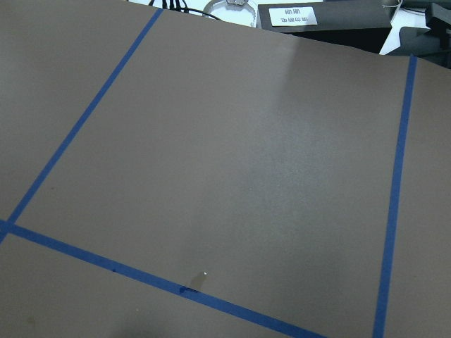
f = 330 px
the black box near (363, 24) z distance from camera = 21.8 inches
